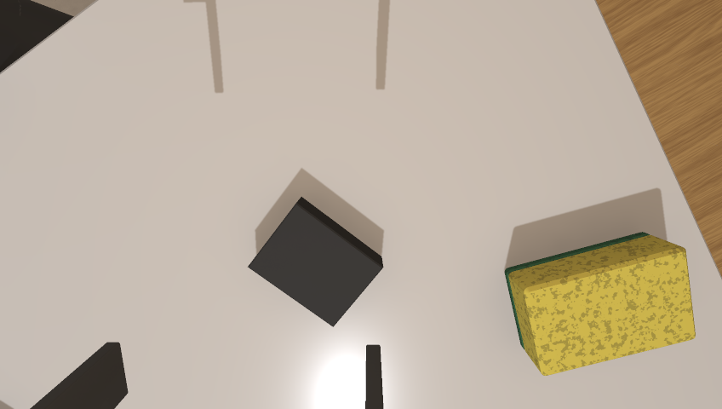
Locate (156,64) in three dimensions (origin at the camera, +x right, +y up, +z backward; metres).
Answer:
(-0.120, 0.082, -0.219)

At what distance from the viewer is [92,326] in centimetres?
25.5

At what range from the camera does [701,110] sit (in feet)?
2.807

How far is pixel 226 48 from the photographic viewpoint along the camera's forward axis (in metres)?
0.218

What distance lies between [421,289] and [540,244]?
82 mm

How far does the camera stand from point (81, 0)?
67.9 centimetres

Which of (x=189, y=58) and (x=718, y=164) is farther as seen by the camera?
(x=718, y=164)

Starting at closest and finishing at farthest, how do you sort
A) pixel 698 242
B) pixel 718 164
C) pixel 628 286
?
pixel 628 286 → pixel 698 242 → pixel 718 164

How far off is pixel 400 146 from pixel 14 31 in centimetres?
25.6

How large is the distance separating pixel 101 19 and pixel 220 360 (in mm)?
224

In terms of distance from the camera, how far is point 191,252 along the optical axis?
0.799 feet

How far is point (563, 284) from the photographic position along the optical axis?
212mm

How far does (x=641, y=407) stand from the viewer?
0.267 metres

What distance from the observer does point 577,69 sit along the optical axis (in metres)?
0.220

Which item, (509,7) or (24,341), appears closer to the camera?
(509,7)

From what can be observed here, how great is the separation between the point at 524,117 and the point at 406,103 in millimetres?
72

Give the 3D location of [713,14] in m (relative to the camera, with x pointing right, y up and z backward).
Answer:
(0.764, 0.410, -0.814)
